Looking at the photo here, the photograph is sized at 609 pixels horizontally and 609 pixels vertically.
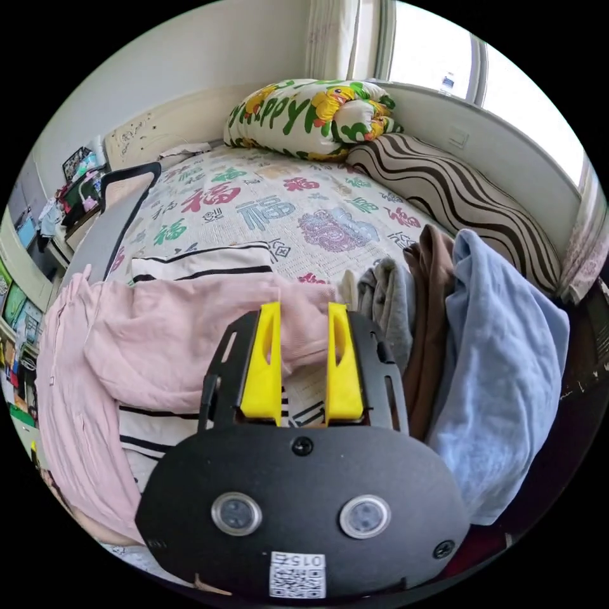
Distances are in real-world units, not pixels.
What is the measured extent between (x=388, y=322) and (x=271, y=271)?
245 mm

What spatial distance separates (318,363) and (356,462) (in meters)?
0.222

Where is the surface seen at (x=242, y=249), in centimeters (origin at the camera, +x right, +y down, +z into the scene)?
(-13.1, -12.0, 35.1)

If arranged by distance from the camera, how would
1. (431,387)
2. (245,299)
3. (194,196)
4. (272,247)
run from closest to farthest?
1. (431,387)
2. (245,299)
3. (272,247)
4. (194,196)

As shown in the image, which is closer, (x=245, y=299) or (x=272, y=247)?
(x=245, y=299)

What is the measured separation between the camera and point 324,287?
28.2cm

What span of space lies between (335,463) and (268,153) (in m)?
1.353

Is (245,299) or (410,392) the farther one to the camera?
(245,299)

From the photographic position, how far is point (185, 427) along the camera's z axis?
7.94 inches

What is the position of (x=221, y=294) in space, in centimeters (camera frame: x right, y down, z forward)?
(-14.3, -2.2, 28.4)

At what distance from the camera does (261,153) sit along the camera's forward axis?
0.886 metres

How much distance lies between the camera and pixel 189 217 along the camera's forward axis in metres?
0.471

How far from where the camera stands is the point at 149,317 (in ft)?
0.878

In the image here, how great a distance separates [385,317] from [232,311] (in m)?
0.218

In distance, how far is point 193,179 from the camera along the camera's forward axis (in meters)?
0.686

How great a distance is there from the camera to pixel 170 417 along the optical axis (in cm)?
20.7

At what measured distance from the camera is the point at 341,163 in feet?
2.530

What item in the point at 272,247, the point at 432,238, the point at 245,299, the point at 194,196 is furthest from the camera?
the point at 194,196

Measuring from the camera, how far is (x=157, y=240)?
418 mm

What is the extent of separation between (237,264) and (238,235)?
0.129 metres

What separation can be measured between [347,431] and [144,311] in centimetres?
40.4

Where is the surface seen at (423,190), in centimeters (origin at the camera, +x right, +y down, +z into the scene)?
(46.5, -45.5, 51.8)

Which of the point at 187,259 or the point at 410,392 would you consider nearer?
the point at 410,392
